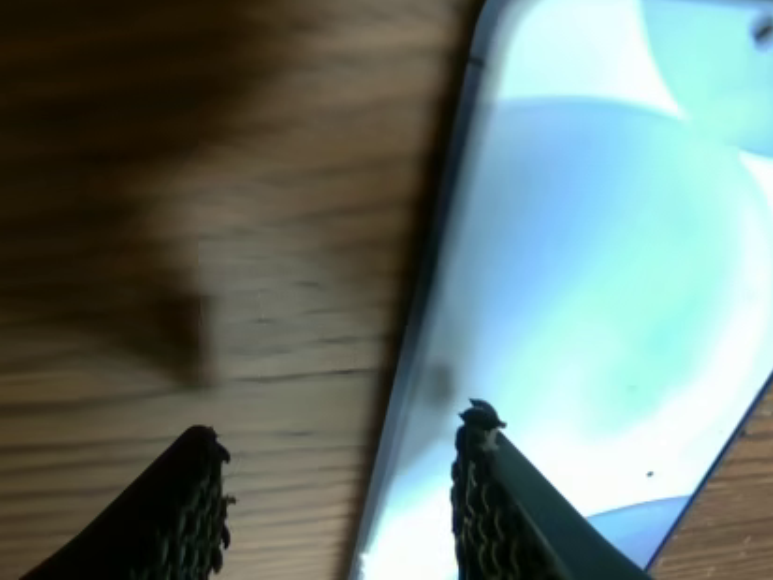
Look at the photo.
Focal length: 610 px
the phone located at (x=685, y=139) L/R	right
